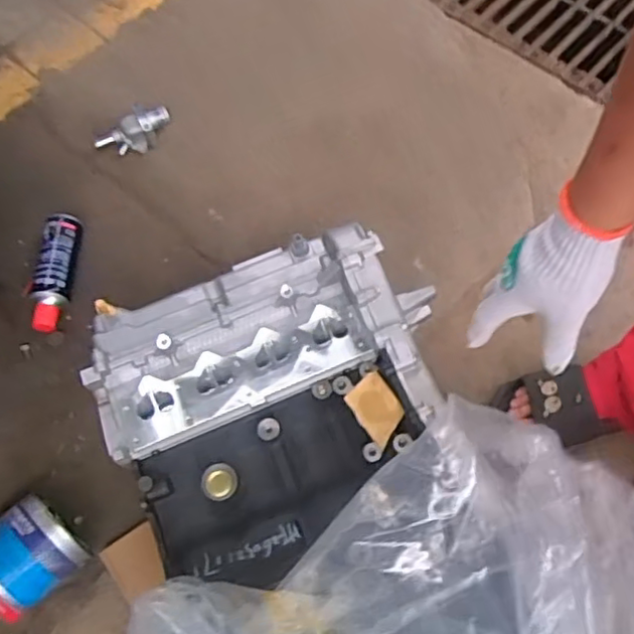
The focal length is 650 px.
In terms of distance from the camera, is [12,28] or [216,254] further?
[12,28]

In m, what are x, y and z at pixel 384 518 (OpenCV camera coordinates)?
(0.070, 0.207, 0.667)

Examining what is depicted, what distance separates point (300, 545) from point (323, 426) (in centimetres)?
13.9

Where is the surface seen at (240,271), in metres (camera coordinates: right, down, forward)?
(-0.098, -0.058, 0.831)

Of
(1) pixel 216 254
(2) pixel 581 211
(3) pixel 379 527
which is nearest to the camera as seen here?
(2) pixel 581 211

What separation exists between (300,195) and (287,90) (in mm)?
264

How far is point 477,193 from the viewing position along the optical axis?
43.14 inches

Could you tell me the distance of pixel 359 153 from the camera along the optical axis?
1.170 meters

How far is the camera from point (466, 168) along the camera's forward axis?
1.133 meters

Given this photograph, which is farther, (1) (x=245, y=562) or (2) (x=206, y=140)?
(2) (x=206, y=140)

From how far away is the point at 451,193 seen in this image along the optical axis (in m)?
1.100

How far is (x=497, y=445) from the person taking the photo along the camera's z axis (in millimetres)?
691

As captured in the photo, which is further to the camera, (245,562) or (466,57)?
(466,57)

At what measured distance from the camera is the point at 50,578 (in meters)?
0.803

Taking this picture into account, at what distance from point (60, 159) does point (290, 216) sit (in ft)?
1.408

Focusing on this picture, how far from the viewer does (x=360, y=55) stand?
50.87 inches

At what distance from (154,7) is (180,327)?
85.5cm

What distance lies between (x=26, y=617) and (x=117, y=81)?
35.67 inches

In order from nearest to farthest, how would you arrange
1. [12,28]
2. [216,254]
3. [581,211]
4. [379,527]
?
[581,211] < [379,527] < [216,254] < [12,28]

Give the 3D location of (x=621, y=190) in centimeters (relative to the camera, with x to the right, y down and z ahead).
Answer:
(20.7, -8.6, 44.2)

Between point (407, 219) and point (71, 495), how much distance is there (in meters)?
0.655

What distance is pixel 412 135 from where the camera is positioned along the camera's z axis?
119.6 cm

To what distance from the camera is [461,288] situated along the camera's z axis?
1043mm
